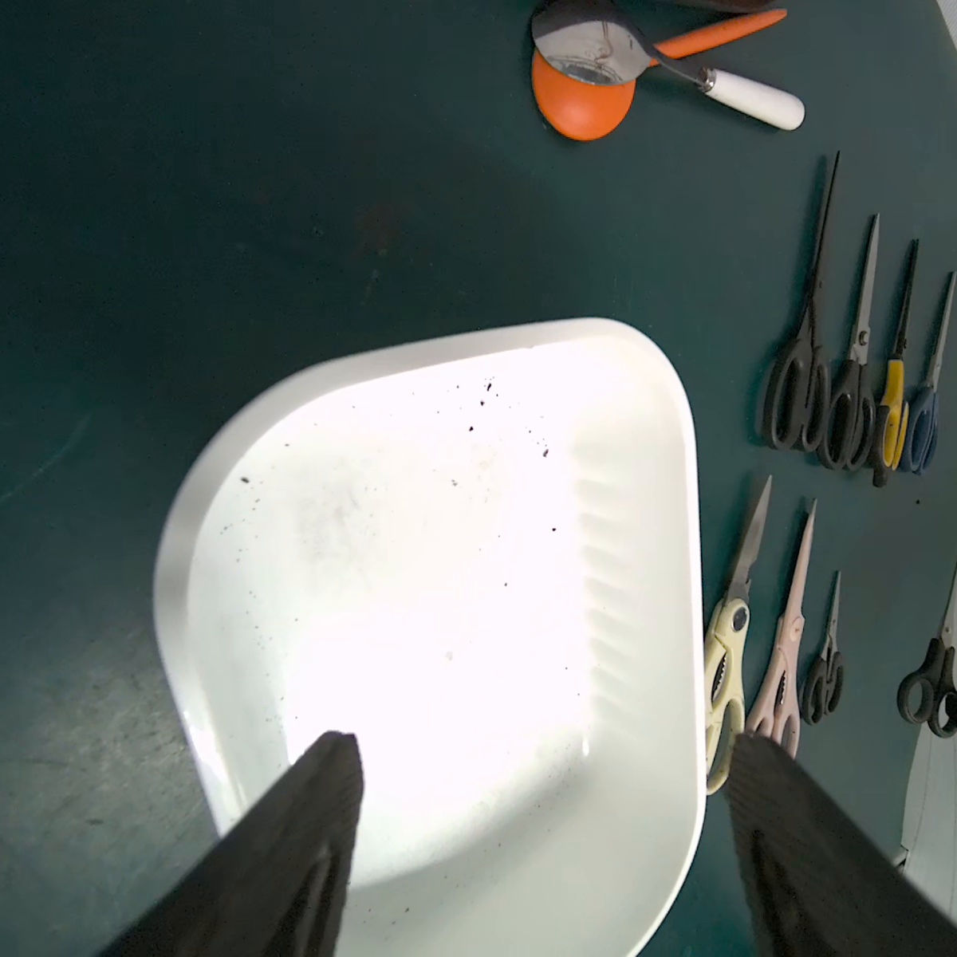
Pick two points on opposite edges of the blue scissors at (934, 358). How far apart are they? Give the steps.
Actual span ≈ 16.1 cm
Edge pixels: (914, 473), (949, 276)
Span in the image = sqrt((949 - 914)^2 + (473 - 276)^2) = 200 px
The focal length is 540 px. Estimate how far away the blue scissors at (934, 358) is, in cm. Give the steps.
Distance = focal length * actual span / span in the image = 540 * 16.1 / 200 = 43.5 cm
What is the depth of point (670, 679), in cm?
21.5
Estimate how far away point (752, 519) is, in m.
0.323
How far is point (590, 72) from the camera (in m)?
0.201
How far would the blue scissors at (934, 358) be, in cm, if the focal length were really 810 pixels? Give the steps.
Distance = focal length * actual span / span in the image = 810 * 16.1 / 200 = 65.2 cm
